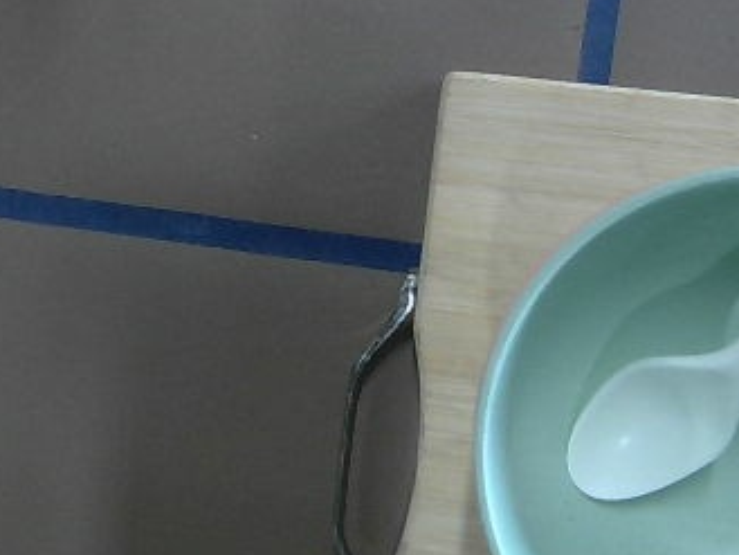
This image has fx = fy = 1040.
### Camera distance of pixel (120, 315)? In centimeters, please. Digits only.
34.5

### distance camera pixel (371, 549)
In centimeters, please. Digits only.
34.0

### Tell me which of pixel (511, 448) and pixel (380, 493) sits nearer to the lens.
pixel (511, 448)

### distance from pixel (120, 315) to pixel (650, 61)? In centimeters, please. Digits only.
19.0

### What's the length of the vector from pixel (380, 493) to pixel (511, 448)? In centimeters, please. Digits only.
8.4

